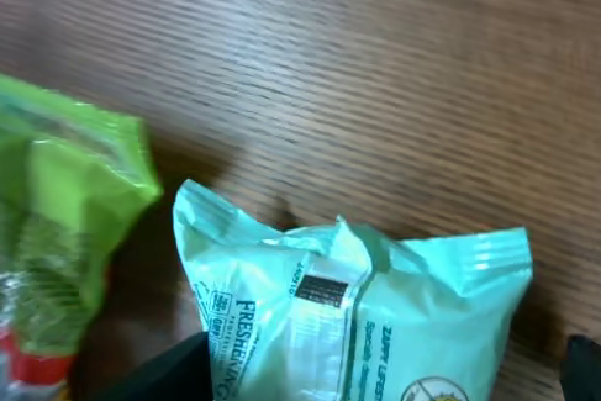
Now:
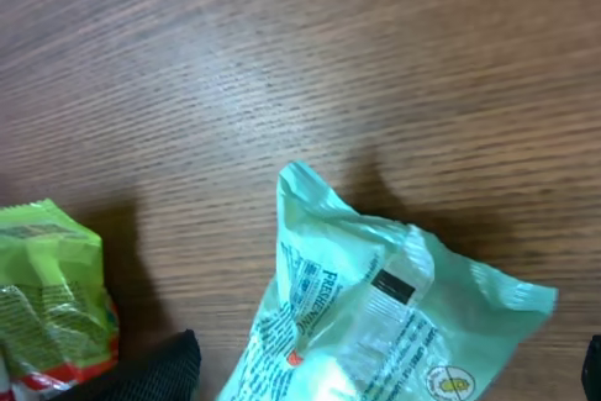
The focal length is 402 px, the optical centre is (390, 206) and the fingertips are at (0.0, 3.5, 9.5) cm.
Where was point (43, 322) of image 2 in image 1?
[8, 267]
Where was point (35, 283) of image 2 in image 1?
[23, 201]
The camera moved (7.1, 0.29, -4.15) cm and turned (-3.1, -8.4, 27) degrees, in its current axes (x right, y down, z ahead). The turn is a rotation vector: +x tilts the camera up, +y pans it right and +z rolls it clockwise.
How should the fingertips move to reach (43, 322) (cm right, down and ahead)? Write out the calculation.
Same point in image 1: (8, 267)
Lens distortion: small
Corrected for the turn = (8, 267) rotated by (3.1, 8.4, -27) degrees = (164, 374)
Parallax in x = 164 − 43 = 121 px
Pixels from centre = 164 − 390 = -226 px
Depth = (focal length × move right − pixels from centre × move ahead) / parallax = (402 × 7.1 − (-226) × (-4.15)) / 121 = (2854.2 − 937.9) / 121 = 1916.3 / 121 = 15.8 cm
Right of the camera ≈ -13.8 cm
Down from the camera ≈ 4.6 cm
Offset = (right, down, depth) − fingertips = (-13.8, 4.6, 15.8) − (0.0, 3.5, 9.5) = (-13.8, 1.1, 6.3) cm
Would closing now pinch that exact spot? no
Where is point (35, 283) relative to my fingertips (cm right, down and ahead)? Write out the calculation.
Same point in image 1: (23, 201)
Lens distortion: small
Corrected for the turn = (23, 201) rotated by (3.1, 8.4, -27) degrees = (147, 317)
Parallax in x = 147 − 35 = 112 px
Pixels from centre = 147 − 390 = -243 px
Depth = (focal length × move right − pixels from centre × move ahead) / parallax = (402 × 7.1 − (-243) × (-4.15)) / 112 = (2854.2 − 1008.45) / 112 = 1845.75 / 112 = 16.5 cm
Right of the camera ≈ -14.8 cm
Down from the camera ≈ 3.2 cm
Offset = (right, down, depth) − fingertips = (-14.8, 3.2, 16.5) − (0.0, 3.5, 9.5) = (-14.8, -0.3, 7.0) cm
Would closing now pinch that exact spot? no
